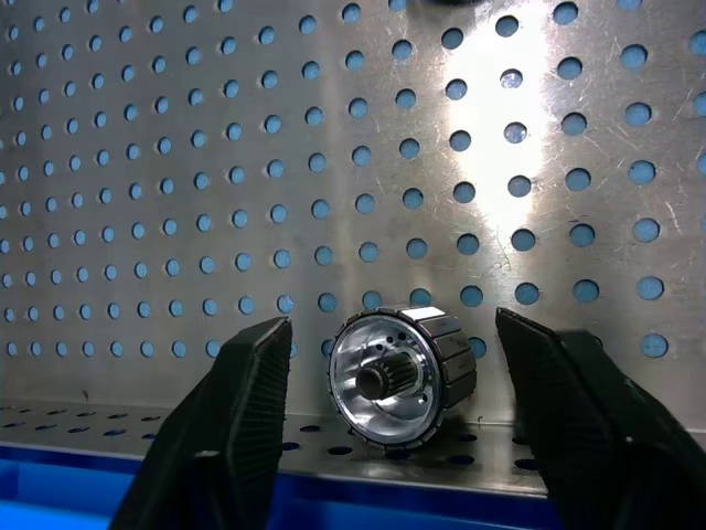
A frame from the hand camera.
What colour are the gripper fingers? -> The gripper fingers are black.
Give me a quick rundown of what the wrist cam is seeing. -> A cylindrical metal part with a splined or toothed center shaft is lying on a perforated metal surface, in front of a perforated metal wall. Two gripper fingers come in from the bottom of the frame, one on each side of the part. There's some blue along the bottom edge.
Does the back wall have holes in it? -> Yes, rows of round holes.
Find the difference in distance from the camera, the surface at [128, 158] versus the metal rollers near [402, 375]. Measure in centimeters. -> Around 6 cm.
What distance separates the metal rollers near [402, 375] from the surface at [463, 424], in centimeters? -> Around 4 cm.
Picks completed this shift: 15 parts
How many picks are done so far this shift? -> 15 parts
